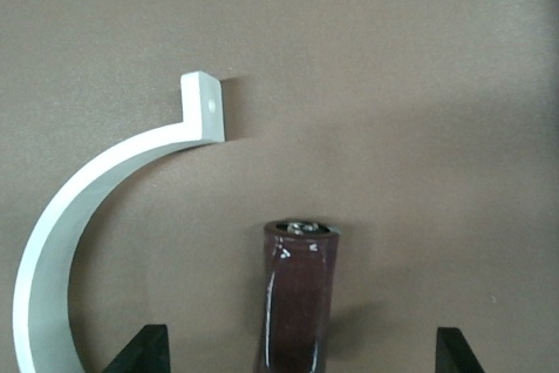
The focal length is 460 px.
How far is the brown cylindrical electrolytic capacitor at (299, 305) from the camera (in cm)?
17.4
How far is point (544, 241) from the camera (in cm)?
18.6
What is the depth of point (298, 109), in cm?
18.6
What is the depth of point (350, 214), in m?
0.190
